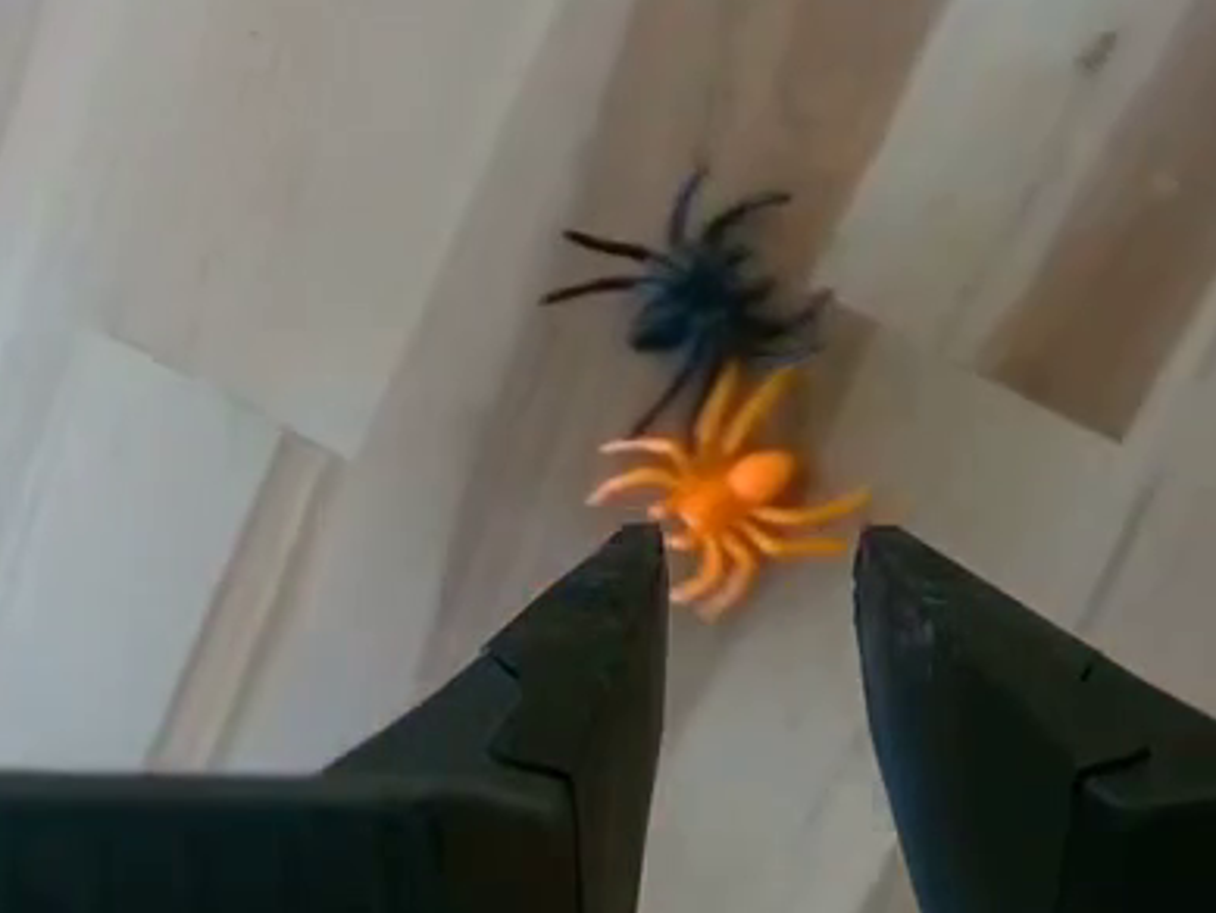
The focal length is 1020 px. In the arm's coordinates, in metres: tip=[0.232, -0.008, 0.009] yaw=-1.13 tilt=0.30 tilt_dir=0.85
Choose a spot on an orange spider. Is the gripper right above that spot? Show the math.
Orange spider: pixel (723, 483)
Where the gripper would land: (778, 539)
Error right in the image ≈ -0.006 m
Error up in the image ≈ 0.007 m
Image right, in the arm's axes = (cos(yaw), sin(yaw)) = (cos(-1.13), sin(-1.13)) = (0.427, -0.904)
Image up, in the arm's axes = (-sin(yaw), cos(yaw)) = (0.904, 0.427)
Move = error right × image right + error up × image up = -0.006 × (0.427, -0.904) + 0.007 × (0.904, 0.427) = (0.004, 0.008) m
New position = tip + move = (0.232, -0.008) + (0.004, 0.008) = (0.236, 0.000) m
Length of the move = √(0.004² + 0.008²) = 0.009 m
Lined up (within 0.02 m)? 0.009 < 0.02, so yes
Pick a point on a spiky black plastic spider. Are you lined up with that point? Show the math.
Spiky black plastic spider: pixel (704, 320)
Where the gripper would land: (778, 539)
Error right in the image ≈ -0.009 m
Error up in the image ≈ 0.028 m
Image right, in the arm's axes = (cos(yaw), sin(yaw)) = (cos(-1.13), sin(-1.13)) = (0.427, -0.904)
Image up, in the arm's axes = (-sin(yaw), cos(yaw)) = (0.904, 0.427)
Move = error right × image right + error up × image up = -0.009 × (0.427, -0.904) + 0.028 × (0.904, 0.427) = (0.021, 0.020) m
New position = tip + move = (0.232, -0.008) + (0.021, 0.020) = (0.253, 0.012) m
Length of the move = √(0.021² + 0.020²) = 0.029 m
Lined up (within 0.02 m)? 0.029 ≥ 0.02, so no
